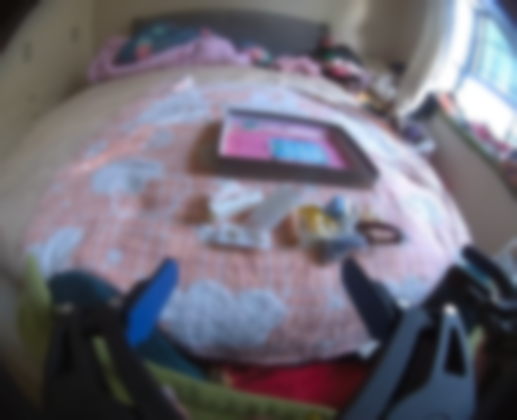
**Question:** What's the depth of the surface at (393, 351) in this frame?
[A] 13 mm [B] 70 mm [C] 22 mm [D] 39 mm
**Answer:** [D]

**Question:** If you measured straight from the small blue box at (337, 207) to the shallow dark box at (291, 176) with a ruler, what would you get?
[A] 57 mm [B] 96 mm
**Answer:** [B]

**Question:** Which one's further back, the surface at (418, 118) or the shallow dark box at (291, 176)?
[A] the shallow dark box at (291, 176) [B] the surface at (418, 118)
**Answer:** [B]

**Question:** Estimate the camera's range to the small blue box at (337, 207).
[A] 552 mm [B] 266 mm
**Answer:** [B]

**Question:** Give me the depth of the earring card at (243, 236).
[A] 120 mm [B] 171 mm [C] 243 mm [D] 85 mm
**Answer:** [C]

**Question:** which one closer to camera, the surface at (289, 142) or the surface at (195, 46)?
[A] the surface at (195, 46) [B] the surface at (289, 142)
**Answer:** [B]

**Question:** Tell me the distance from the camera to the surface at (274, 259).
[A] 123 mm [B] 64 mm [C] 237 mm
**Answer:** [C]

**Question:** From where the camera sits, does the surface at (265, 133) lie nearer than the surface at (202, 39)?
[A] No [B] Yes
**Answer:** [B]

